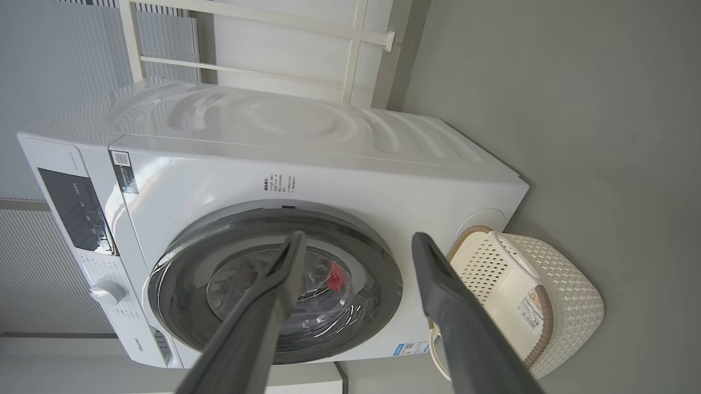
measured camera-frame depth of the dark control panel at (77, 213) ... 39.6 cm.
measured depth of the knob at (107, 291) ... 46.5 cm.
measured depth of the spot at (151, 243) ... 43.9 cm.
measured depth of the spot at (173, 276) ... 43.0 cm.
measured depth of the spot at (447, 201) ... 47.3 cm.
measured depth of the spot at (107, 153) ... 35.6 cm.
